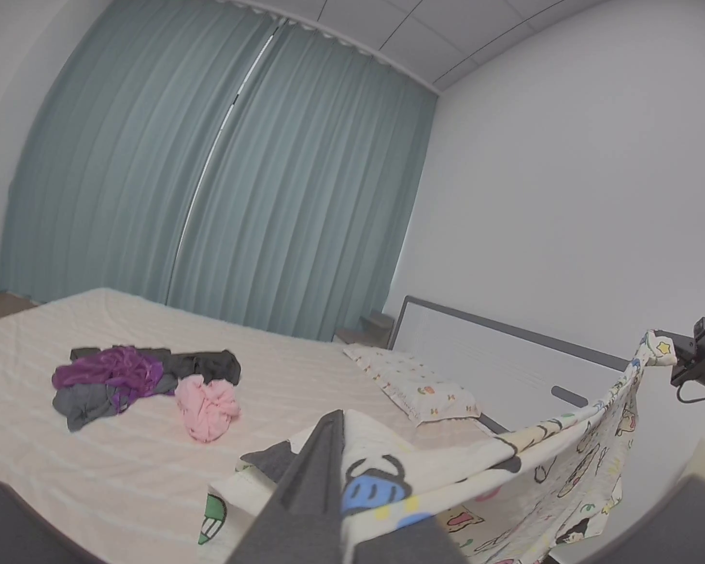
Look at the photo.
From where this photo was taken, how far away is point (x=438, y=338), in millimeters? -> Maybe 1400 millimeters.
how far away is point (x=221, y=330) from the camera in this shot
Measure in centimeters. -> Point (x=221, y=330) sits about 122.0 centimeters away.
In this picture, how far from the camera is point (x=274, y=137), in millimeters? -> Point (x=274, y=137) sits about 1598 millimeters away.
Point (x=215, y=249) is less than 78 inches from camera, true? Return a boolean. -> true
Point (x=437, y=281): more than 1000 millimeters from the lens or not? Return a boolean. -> true
